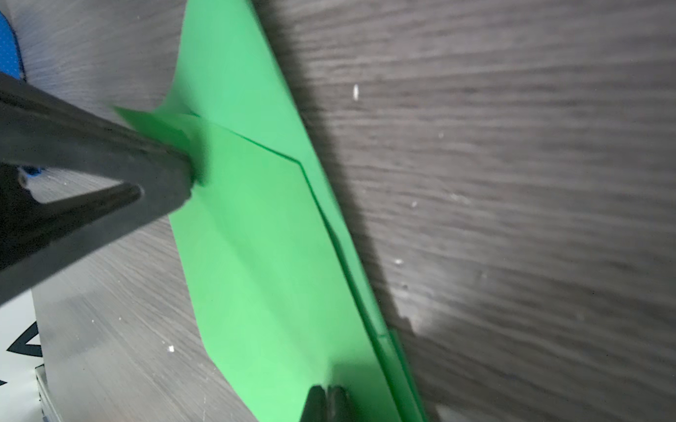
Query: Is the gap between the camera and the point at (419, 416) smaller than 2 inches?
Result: no
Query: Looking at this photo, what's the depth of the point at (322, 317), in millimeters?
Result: 91 millimeters from the camera.
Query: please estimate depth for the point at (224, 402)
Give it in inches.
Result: I'd estimate 5.5 inches.
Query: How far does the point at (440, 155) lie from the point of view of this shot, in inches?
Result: 2.6 inches, roughly.
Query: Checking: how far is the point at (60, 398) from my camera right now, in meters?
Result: Approximately 0.413 meters.
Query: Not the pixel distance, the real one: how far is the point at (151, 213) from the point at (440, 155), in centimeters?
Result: About 9.6 centimeters, straight-line.
